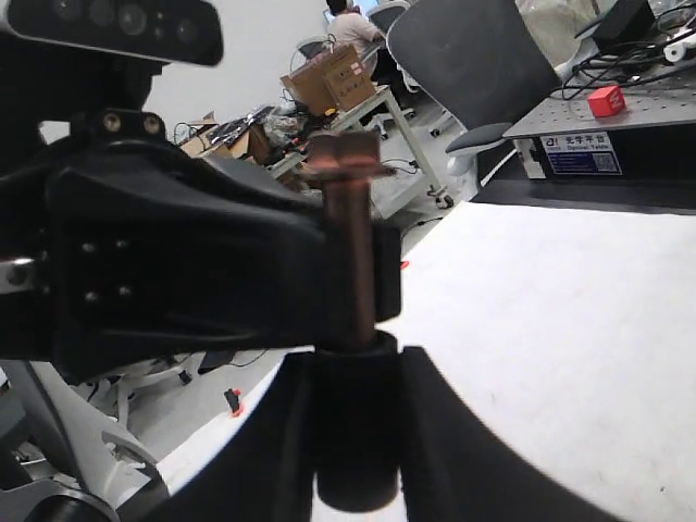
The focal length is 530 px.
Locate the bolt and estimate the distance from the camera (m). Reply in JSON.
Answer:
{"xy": [348, 245], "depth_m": 0.103}

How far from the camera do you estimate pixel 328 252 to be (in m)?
0.104

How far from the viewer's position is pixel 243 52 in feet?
11.589

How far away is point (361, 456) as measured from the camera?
0.353ft

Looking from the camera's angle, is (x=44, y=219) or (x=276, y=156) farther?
(x=276, y=156)

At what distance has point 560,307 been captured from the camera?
22.15 inches

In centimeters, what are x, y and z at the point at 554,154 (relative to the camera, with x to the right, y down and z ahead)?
(31.3, -13.5, 83.3)

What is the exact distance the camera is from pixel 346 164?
0.327ft

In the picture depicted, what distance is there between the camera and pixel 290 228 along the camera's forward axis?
0.103m

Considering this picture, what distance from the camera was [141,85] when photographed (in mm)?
172

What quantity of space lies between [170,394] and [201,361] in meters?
0.209

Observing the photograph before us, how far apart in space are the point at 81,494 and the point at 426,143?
3405 mm

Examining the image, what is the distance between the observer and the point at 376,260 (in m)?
0.109

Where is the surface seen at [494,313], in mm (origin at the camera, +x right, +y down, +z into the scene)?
(162, 82, 613)

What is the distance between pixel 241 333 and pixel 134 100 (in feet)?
0.317

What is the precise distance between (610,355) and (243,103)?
11.138 ft

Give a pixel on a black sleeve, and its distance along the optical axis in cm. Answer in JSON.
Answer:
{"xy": [353, 446], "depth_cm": 10.7}

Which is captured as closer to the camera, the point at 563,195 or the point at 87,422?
the point at 563,195
